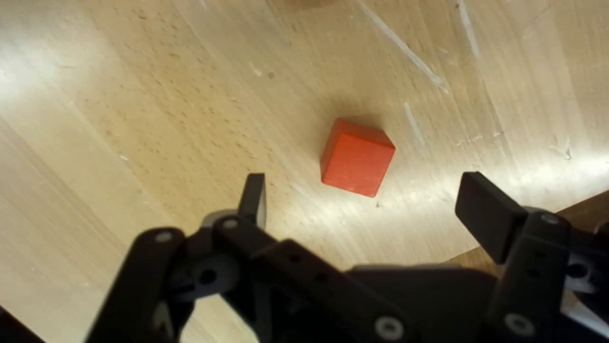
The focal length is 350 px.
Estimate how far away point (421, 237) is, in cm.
24.3
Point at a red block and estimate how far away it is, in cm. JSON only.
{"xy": [360, 149], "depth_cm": 18.9}
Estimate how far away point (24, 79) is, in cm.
20.4
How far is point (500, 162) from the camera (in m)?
0.220
